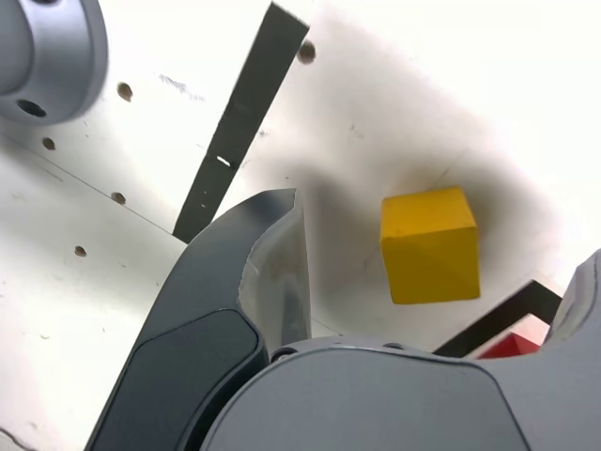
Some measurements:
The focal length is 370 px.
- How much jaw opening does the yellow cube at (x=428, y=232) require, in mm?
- It measures about 39 mm.
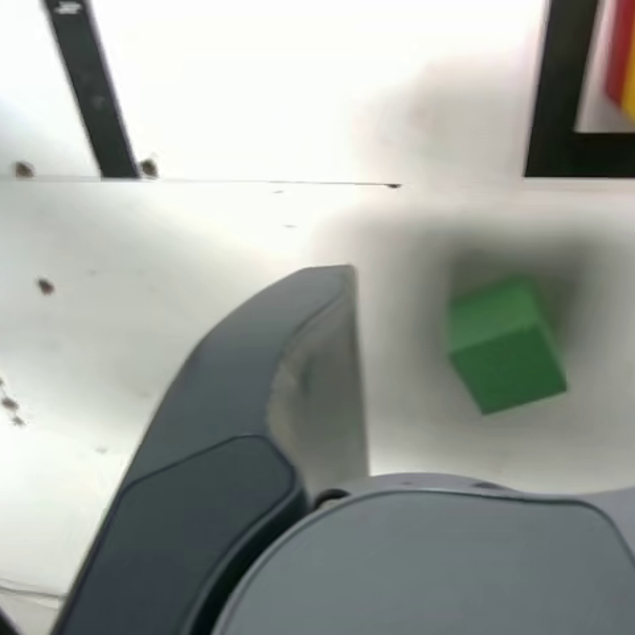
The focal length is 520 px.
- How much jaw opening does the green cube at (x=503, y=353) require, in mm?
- It measures about 42 mm.
